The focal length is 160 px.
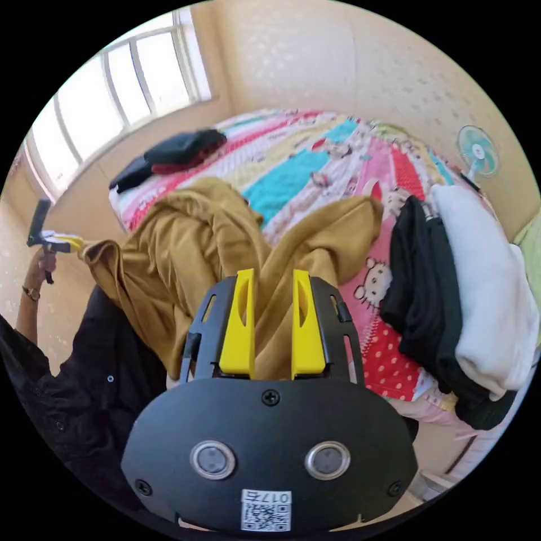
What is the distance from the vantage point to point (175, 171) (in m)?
0.502

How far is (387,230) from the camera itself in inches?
10.61

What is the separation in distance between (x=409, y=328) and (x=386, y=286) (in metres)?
0.084

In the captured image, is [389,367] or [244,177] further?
[244,177]

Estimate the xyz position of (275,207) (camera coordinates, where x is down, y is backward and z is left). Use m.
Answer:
(-0.141, -0.309, -0.007)

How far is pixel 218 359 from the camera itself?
62 millimetres

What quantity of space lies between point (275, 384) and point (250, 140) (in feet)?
2.814

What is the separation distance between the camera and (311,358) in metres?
0.063

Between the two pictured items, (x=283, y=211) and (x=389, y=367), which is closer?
(x=389, y=367)

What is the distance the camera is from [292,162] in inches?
16.72

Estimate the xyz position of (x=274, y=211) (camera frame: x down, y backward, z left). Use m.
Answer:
(-0.129, -0.301, -0.004)

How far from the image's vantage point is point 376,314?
19.5cm

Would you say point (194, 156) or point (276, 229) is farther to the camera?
point (194, 156)

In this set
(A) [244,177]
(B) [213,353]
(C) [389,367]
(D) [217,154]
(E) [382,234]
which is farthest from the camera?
(D) [217,154]

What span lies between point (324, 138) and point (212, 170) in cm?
53.7

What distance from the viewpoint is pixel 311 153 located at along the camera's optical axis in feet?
1.534

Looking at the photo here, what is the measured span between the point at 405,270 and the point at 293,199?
26.3cm

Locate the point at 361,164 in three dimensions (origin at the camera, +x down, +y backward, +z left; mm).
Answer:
(-392, -422, -313)

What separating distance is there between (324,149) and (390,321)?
63.3 centimetres

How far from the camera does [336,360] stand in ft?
0.201

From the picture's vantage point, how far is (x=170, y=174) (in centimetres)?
50.1

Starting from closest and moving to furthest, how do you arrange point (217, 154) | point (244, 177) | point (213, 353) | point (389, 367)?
1. point (213, 353)
2. point (389, 367)
3. point (244, 177)
4. point (217, 154)

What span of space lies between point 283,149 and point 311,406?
0.682 meters
